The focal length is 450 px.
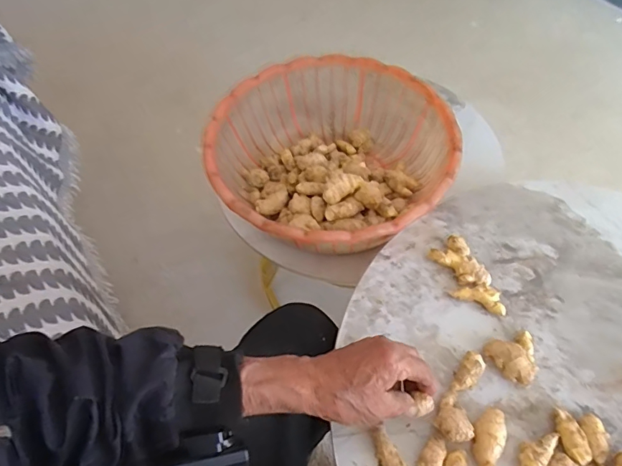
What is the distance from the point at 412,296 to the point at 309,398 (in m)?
0.204

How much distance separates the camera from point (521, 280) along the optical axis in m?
0.538

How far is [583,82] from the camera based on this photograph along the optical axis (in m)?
1.394

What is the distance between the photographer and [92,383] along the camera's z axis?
321 millimetres

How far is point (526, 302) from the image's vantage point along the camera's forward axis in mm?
520

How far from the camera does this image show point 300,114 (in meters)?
0.819

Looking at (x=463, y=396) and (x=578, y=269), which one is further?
(x=578, y=269)

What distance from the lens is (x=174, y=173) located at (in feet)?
5.435

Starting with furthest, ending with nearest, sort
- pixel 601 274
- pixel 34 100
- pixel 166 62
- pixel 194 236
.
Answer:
pixel 166 62 → pixel 194 236 → pixel 34 100 → pixel 601 274

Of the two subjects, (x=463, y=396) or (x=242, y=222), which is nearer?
(x=463, y=396)

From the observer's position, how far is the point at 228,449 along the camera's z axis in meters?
0.369

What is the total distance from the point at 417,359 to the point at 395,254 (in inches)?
7.04

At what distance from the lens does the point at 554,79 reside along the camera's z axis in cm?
141.3

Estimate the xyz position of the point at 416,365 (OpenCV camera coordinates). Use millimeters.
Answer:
(96, 120, 405)

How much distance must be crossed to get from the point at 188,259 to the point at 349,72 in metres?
0.652

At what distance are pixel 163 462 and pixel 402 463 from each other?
216 mm

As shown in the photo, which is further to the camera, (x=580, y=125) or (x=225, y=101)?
(x=580, y=125)

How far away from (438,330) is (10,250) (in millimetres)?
606

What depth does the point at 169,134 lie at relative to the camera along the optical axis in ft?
5.261

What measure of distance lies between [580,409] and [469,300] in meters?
0.156

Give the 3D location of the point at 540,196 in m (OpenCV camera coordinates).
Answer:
(0.319, -0.050, 0.606)

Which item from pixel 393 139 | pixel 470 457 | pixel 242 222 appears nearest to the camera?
pixel 470 457

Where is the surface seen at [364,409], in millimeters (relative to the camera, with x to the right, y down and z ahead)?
(46, 150, 380)
